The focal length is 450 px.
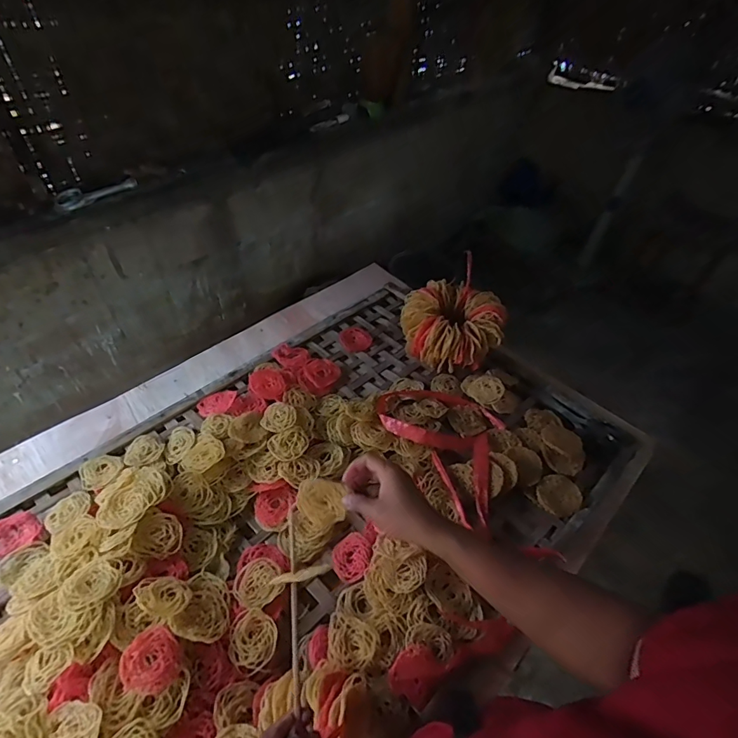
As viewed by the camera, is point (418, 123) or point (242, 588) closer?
point (242, 588)

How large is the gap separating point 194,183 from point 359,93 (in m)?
0.668

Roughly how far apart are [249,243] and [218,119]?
1.177ft

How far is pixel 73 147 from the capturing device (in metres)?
1.032

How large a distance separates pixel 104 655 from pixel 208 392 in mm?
419

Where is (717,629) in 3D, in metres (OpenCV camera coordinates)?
(0.227, 0.170, 0.290)

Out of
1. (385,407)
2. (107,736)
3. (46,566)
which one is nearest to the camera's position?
(107,736)

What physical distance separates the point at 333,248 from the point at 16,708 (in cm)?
149.3

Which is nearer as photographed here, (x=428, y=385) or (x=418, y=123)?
(x=428, y=385)

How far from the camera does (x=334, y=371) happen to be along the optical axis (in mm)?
877

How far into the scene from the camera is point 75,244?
3.545 ft

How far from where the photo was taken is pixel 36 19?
87.0 centimetres

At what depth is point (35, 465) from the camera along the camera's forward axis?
2.352 ft

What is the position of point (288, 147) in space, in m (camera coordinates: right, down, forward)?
(-0.254, -0.700, 1.408)

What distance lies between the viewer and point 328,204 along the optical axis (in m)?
1.601

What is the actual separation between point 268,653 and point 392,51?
1.674 m

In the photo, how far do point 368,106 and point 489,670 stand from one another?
1631 mm

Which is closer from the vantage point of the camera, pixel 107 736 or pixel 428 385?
pixel 107 736

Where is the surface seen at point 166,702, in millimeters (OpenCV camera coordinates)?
(-227, 373, 499)

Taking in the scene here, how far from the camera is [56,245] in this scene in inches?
41.54

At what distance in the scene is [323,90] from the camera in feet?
4.646

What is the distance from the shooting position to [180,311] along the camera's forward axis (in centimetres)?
135.1

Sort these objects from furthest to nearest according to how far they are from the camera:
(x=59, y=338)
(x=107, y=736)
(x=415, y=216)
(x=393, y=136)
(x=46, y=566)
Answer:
(x=415, y=216), (x=393, y=136), (x=59, y=338), (x=46, y=566), (x=107, y=736)
